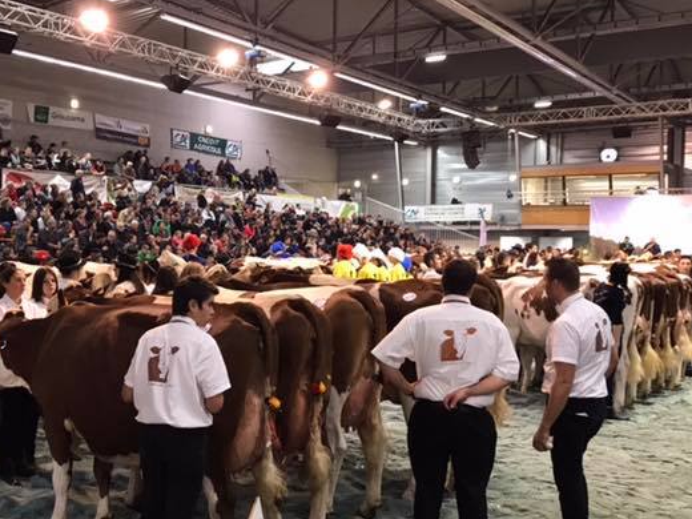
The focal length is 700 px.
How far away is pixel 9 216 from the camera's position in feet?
49.2

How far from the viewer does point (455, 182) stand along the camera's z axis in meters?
37.8

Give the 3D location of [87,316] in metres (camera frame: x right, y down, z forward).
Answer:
(-1.64, 0.36, 4.31)

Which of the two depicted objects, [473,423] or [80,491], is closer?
[473,423]

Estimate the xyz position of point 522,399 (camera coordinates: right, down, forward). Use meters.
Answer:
(2.15, 1.72, 8.73)

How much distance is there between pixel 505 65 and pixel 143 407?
20.0 meters

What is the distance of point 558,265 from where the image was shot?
13.7ft

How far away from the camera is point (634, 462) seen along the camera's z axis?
634 centimetres

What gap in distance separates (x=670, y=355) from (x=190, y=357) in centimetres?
775

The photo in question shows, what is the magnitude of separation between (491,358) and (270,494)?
1413 millimetres

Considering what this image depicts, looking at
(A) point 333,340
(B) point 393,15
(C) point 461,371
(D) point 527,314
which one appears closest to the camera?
(C) point 461,371

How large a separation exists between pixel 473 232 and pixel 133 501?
30033 mm

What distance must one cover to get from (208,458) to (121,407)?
0.66 metres

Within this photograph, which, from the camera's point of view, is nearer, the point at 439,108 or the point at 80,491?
the point at 80,491

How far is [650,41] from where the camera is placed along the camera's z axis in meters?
19.3

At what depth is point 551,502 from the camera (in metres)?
5.23

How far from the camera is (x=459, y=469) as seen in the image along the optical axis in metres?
3.66

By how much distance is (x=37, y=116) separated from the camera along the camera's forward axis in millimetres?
23468

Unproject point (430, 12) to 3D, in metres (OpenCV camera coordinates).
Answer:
(2.23, -6.56, 18.73)

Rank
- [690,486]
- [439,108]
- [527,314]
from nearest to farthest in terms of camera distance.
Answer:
[690,486]
[527,314]
[439,108]

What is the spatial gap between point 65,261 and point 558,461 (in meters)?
4.93

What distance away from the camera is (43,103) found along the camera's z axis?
23.8 metres
